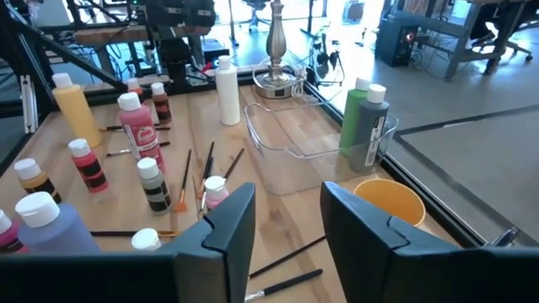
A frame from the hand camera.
1. To move the view from the orange cup over to the white cap near [36, 207], should the frame pan right or left?
A: right
B: left
B
2. In image pixel coordinates, with x growing rightward, does the green paint bottle near [356, 96] have a smaller x value than the white cap near [36, 207]?
A: yes
B: no
B
3. Which way does the green paint bottle near [356, 96] travel if it's shoved outward, away from the photo's middle, left or right?
A: right
B: left
A
4. If the camera focused exactly on the green paint bottle near [356, 96], would the white cap near [36, 207] be blurred because it lies in front of the focus or behind the focus?
A: behind the focus
B: in front of the focus
B
